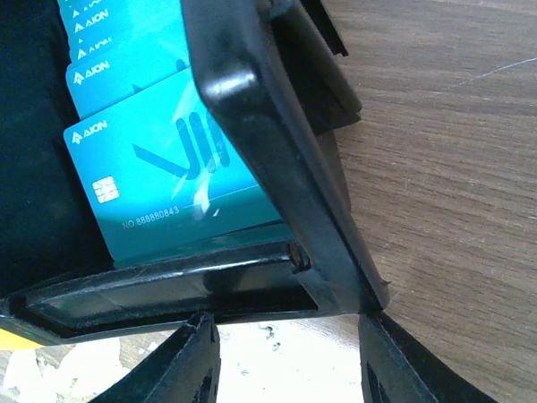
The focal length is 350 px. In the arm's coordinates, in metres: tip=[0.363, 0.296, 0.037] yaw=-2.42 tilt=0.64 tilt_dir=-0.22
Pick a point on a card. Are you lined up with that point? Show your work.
Card: pixel (167, 184)
Where the gripper would land if it went straight down: (289, 330)
Gap right in the picture ~ -0.050 m
Gap up in the picture ~ 0.044 m
Picture right, in the arm's axes = (cos(yaw), sin(yaw)) = (cos(-2.42), sin(-2.42)) = (-0.751, -0.661)
Picture up, in the arm's axes = (-sin(yaw), cos(yaw)) = (0.661, -0.751)
Move = gap right * picture right + gap up * picture up = -0.050 * (-0.751, -0.661) + 0.044 * (0.661, -0.751) = (0.067, 0.000) m
New position = tip + move = (0.363, 0.296) + (0.067, 0.000) = (0.430, 0.296) m
Length of the move = sqrt(0.067**2 + 0.000**2) = 0.067 m
Lined up (within 0.02 m)? 0.067 >= 0.02, so no
